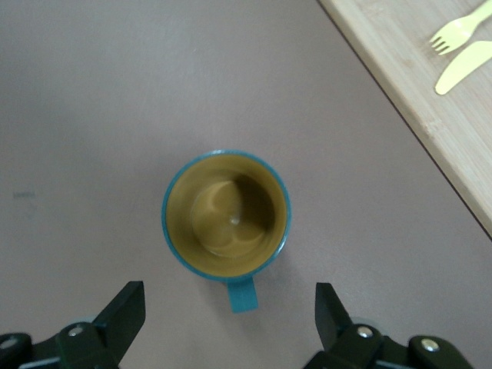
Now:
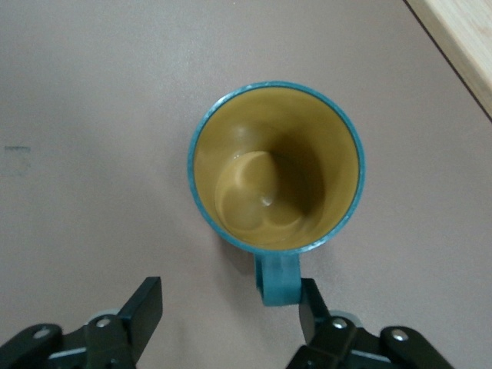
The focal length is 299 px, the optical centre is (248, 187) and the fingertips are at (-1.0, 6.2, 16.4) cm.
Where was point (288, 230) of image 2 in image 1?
[253, 243]
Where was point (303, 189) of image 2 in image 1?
[263, 209]
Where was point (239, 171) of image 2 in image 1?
[211, 197]
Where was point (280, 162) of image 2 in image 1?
[244, 188]
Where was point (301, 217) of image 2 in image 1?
[263, 231]
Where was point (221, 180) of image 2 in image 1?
[195, 206]
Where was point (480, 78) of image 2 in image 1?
[405, 104]
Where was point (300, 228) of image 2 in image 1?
[262, 241]
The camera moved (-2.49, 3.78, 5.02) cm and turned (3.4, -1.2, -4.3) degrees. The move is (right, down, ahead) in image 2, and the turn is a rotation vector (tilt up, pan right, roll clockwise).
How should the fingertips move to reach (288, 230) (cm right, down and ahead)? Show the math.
In image 1: (253, 243)
Lens distortion: small
Without the rotation = (253, 243) rotated by (-3.4, 1.2, 4.3) degrees = (254, 262)
Disparity in x = 254 − 288 = -34 px
Pixels from centre = 254 − 248 = 6 px
Depth = (focal length × move right − pixels from centre × move ahead) ÷ disparity = (299 × (-2.49) − 6 × 5.02) ÷ (-34) = (-744.51 − 30.12) ÷ (-34) = -774.63 ÷ (-34) = 22.8 cm
Right of the camera = (x − centre x) × depth ÷ focal length = (288 − 248) × 22.8 ÷ 299 = 3.1 cm
Down from the camera = (y − centre y) × depth ÷ focal length = (230 − 187) × 22.8 ÷ 299 = 3.3 cm
Offset = (right, down, depth) − fingertips = (3.1, 3.3, 22.8) − (-1.0, 6.2, 16.4) = (4.1, -2.9, 6.4) cm
Between the fingers? no
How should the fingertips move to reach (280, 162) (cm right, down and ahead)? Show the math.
In image 1: (244, 188)
Lens distortion: small
Without the rotation = (244, 188) rotated by (-3.4, 1.2, 4.3) degrees = (250, 206)
Disparity in y = 206 − 162 = 44 px
Pixels from centre = 206 − 187 = 19 px
Depth = (focal length × move down − pixels from centre × move ahead) ÷ disparity = (299 × 3.78 − 19 × 5.02) ÷ 44 = (1130.22 − 95.38) ÷ 44 = 1034.84 ÷ 44 = 23.5 cm
Right of the camera = (x − centre x) × depth ÷ focal length = (280 − 248) × 23.5 ÷ 299 = 2.5 cm
Down from the camera = (y − centre y) × depth ÷ focal length = (162 − 187) × 23.5 ÷ 299 = -2.0 cm
Offset = (right, down, depth) − fingertips = (2.5, -2.0, 23.5) − (-1.0, 6.2, 16.4) = (3.5, -8.2, 7.1) cm
Between the fingers? no
